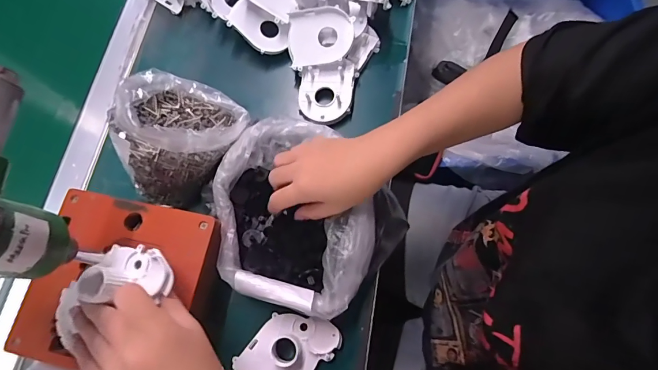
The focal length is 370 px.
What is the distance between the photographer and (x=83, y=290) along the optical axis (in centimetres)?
28.8

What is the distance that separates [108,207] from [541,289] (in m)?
0.377

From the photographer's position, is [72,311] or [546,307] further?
[72,311]

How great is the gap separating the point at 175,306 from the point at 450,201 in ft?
1.425

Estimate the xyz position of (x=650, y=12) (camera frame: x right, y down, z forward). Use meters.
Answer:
(0.236, -0.126, 0.276)

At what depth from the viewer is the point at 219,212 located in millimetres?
371

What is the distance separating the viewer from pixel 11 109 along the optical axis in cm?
22.7

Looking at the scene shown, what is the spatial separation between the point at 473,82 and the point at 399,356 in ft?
1.248

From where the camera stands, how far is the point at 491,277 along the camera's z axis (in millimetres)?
346

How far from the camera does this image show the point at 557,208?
0.272m

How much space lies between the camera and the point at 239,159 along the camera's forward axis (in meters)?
0.382

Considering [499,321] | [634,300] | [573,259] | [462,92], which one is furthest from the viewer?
[462,92]

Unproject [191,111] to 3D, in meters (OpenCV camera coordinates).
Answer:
(-0.145, -0.078, 0.396)

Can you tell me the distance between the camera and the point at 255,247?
386mm

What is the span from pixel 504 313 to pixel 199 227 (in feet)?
0.883

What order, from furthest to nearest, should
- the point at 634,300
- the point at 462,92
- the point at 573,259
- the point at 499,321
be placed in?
the point at 462,92, the point at 499,321, the point at 573,259, the point at 634,300

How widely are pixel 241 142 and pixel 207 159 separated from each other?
0.132 feet

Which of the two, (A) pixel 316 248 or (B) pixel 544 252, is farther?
(A) pixel 316 248

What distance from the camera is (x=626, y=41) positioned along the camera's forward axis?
27.6 centimetres

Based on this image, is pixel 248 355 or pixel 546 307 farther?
pixel 248 355

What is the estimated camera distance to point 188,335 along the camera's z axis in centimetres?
27.6

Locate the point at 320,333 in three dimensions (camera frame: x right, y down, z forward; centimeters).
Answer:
(-0.9, 14.9, 37.7)

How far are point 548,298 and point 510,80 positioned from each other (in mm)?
196
